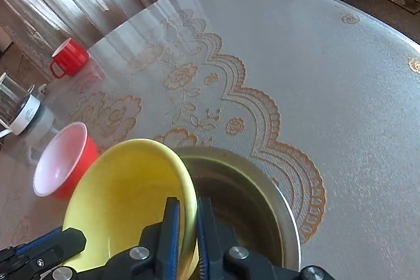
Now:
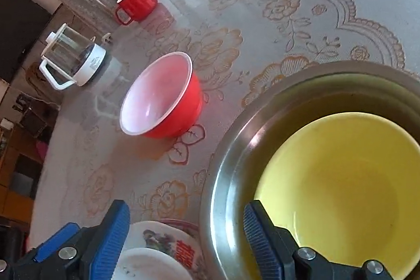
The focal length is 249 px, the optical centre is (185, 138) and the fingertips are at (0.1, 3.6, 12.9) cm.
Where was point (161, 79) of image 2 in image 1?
[67, 146]
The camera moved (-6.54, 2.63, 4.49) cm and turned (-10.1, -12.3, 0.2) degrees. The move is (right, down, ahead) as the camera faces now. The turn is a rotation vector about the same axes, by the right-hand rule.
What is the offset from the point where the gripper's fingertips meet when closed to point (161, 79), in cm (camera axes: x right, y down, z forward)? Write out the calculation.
In image 1: (67, 146)
Lens distortion: too large to triangulate
Estimated depth ≈ 32.5 cm
Right of the camera ≈ -3.3 cm
Down from the camera ≈ -7.9 cm
Offset = (right, down, depth) − fingertips = (-3.3, -7.9, 32.5) − (0.1, 3.6, 12.9) = (-3.4, -11.5, 19.6) cm
Between the fingers? no
